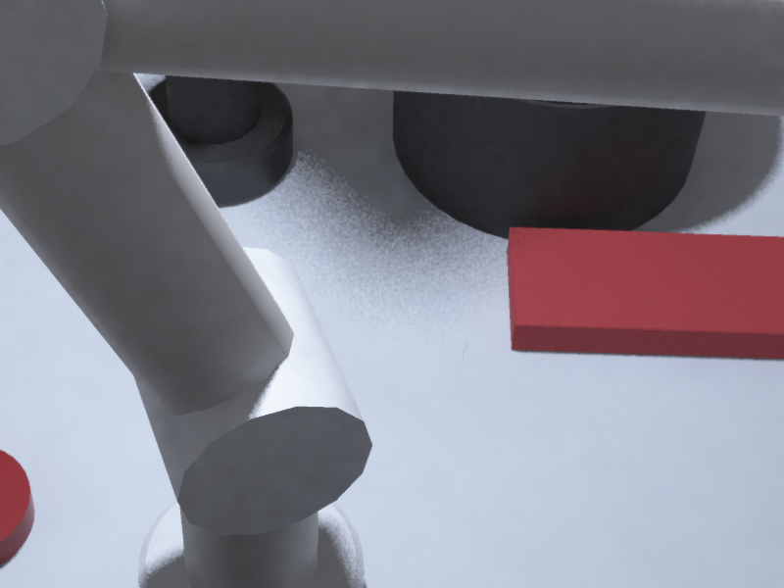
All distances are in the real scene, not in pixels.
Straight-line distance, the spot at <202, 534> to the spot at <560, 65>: 0.309 m.
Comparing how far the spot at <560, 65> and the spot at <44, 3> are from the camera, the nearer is the spot at <44, 3>.
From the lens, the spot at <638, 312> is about 0.966 m away.
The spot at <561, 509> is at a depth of 0.903 m.
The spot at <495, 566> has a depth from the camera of 0.877 m.
